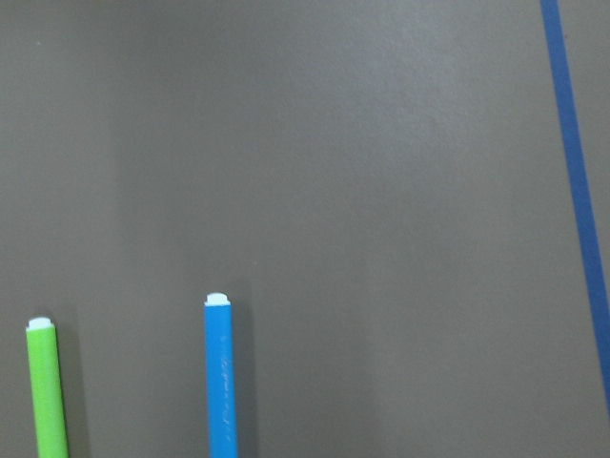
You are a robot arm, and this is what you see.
### For this image, determine the depth of the surface at 233,293.
26.6 cm

### How far does the camera sit from the surface at 360,362?
25.4 cm

### What depth does the camera see the surface at 591,212 at?
25.2 cm

### Depth to the surface at 588,194, please.
25.3 cm

